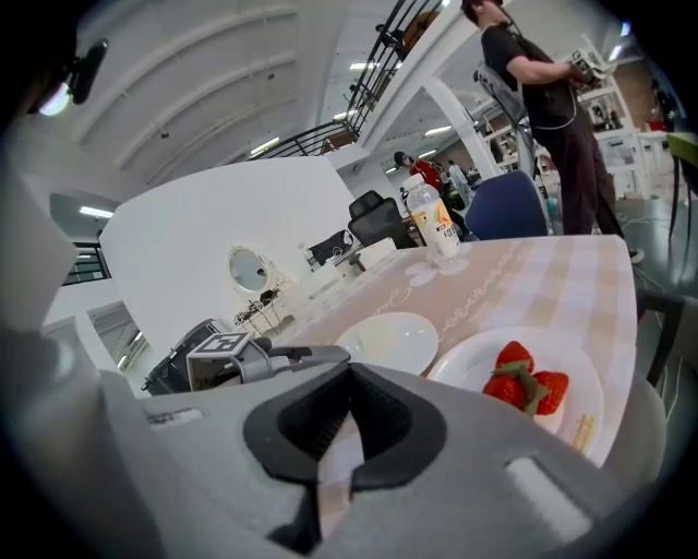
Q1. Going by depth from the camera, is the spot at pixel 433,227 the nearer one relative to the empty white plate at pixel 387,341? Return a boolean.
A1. false

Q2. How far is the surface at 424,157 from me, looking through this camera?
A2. 4.22 meters

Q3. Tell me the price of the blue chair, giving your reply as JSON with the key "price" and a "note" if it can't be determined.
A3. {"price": null, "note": "The price of the blue chair can't be determined from the photo."}

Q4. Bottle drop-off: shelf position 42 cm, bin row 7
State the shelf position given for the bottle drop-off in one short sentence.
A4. The shelf position for the bottle drop-off is 42 cm.

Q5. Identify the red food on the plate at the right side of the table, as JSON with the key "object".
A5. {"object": "strawberries"}

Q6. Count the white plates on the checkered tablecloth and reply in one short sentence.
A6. There are two white plates on the tablecloth.

